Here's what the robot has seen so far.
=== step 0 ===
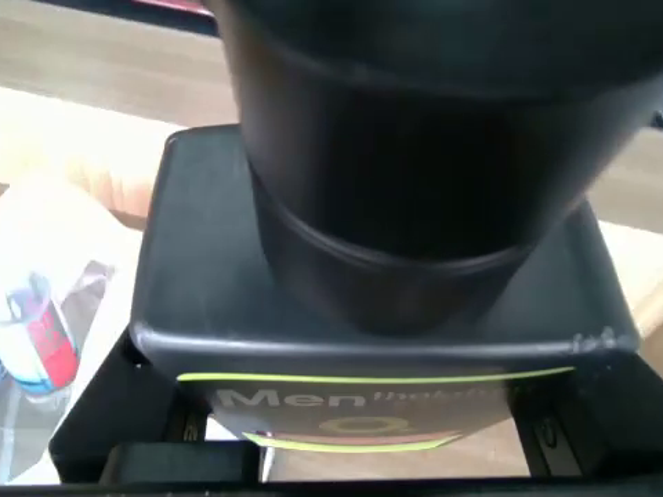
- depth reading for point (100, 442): 7.1 centimeters
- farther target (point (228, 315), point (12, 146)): point (12, 146)
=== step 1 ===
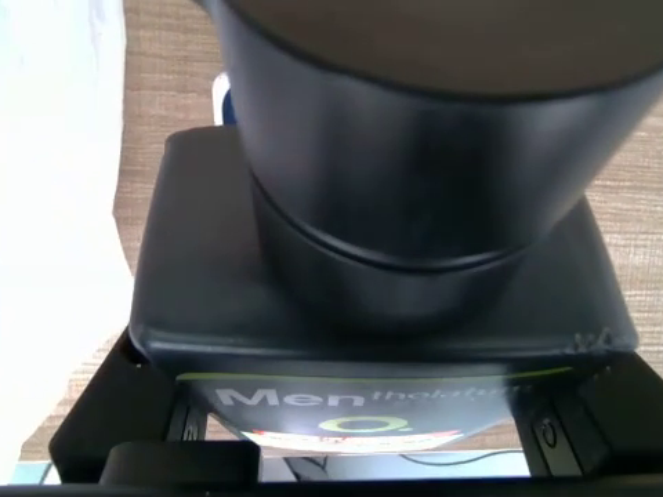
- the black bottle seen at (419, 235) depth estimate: 4.9 centimeters
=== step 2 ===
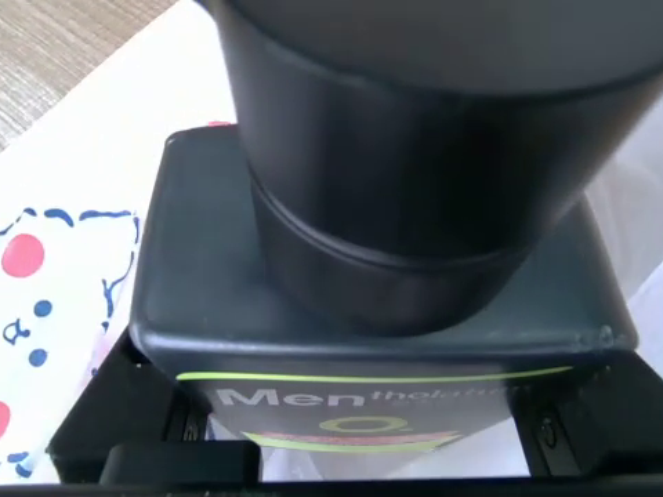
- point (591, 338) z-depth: 7.1 centimeters
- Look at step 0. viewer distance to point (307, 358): 6.7 centimeters
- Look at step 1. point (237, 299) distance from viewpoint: 7.0 centimeters
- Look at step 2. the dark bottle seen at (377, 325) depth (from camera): 6.6 centimeters
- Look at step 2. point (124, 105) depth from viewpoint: 14.5 centimeters
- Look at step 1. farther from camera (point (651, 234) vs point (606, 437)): point (651, 234)
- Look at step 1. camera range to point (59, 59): 19.7 centimeters
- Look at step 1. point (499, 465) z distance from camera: 28.3 centimeters
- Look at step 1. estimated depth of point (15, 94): 18.0 centimeters
